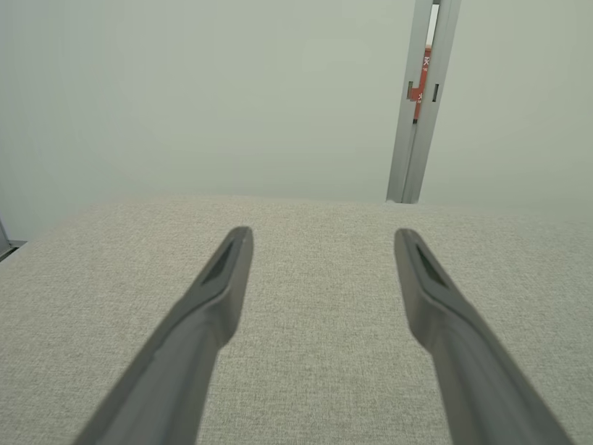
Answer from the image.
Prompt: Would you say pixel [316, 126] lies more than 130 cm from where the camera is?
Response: No.

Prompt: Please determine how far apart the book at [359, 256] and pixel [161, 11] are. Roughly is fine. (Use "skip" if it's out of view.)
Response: skip

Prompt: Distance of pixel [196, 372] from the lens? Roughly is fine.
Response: Somewhere near 7 cm.

